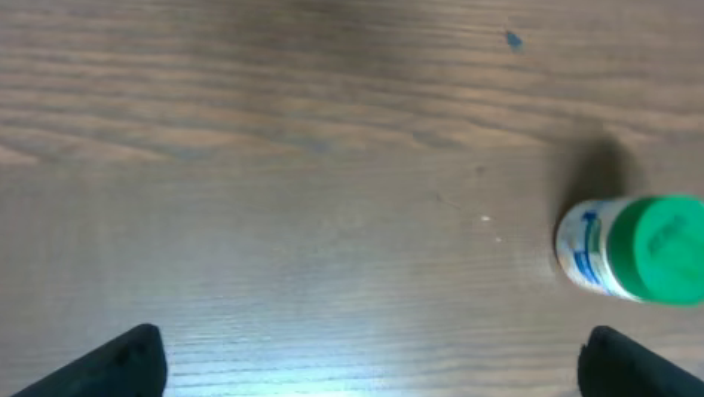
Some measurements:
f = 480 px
Query: Compared with the spot at (x=251, y=39), is the spot at (x=673, y=112) farther from the camera?
1) No
2) Yes
Result: 2
Query: Find the distance between the spot at (x=516, y=333) and the camera.
1) 34.5 centimetres
2) 24.4 centimetres
Result: 1
Query: Say whether the spot at (x=511, y=228) is located less than 60 centimetres from the camera that shot this.
1) Yes
2) No
Result: 1
Query: Estimate the distance between the camera and the spot at (x=404, y=192).
1) 33.7 centimetres
2) 19.6 centimetres
Result: 1
Query: How long would a straight line from the spot at (x=251, y=39) to the spot at (x=673, y=112) be?
1) 15.4 centimetres
2) 72.8 centimetres
3) 33.5 centimetres
Result: 3
Query: Say the depth of the spot at (x=14, y=18).
1) 30.4 centimetres
2) 50.3 centimetres
3) 83.4 centimetres
Result: 1
Query: Report the depth value at the spot at (x=121, y=150).
1) 83.5 centimetres
2) 50.8 centimetres
3) 30.9 centimetres
4) 137.3 centimetres
Result: 3
